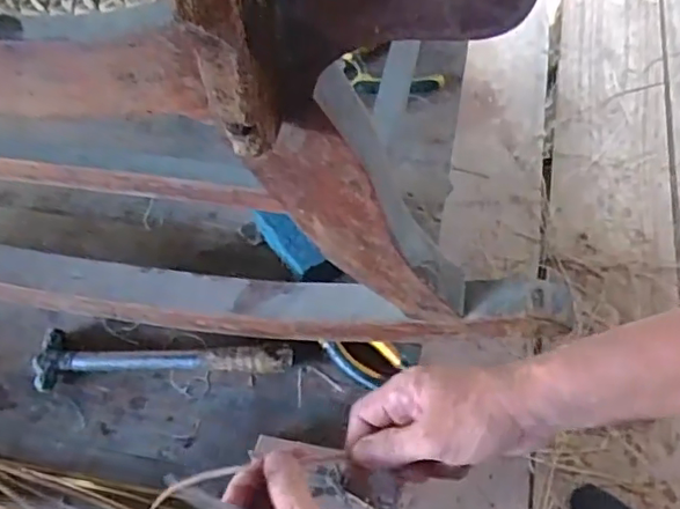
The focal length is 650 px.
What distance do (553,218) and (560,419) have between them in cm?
116.6

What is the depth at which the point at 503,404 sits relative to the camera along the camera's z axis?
39.4cm

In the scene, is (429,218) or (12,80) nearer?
(12,80)

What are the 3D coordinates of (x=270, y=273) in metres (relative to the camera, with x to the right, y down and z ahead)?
(-0.073, 0.020, 0.693)

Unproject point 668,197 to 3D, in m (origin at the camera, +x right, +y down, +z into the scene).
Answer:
(0.772, -0.134, 1.504)

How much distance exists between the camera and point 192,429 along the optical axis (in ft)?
1.945

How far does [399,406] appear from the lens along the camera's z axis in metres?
0.438

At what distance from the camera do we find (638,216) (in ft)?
4.859

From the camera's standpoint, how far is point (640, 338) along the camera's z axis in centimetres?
38.0

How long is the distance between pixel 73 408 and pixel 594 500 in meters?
0.951

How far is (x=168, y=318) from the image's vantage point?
2.048 ft

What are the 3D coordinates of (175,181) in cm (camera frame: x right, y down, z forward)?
(-12.6, -5.7, 50.9)

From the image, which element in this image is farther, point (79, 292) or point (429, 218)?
point (429, 218)

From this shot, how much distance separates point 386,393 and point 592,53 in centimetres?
159.6

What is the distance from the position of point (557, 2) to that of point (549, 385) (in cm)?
184.4

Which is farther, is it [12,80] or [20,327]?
[20,327]

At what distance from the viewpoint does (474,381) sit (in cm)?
41.1

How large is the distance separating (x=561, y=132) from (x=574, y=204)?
22.2 cm

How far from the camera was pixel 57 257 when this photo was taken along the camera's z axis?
65.2 centimetres

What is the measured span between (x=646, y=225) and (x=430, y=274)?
3.816 feet

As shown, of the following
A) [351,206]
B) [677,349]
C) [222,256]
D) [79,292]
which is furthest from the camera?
[222,256]

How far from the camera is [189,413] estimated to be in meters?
0.601

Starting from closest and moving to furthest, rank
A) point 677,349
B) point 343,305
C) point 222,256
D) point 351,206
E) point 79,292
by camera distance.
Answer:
point 677,349 → point 351,206 → point 343,305 → point 79,292 → point 222,256
